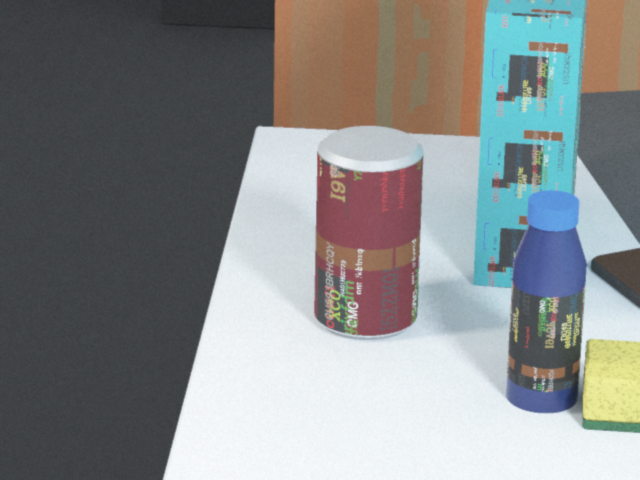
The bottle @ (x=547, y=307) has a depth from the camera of 153 cm.
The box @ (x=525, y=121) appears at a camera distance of 166 cm.
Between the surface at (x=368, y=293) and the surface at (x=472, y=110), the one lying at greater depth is the surface at (x=472, y=110).
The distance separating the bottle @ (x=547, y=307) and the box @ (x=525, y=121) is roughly 18 cm.
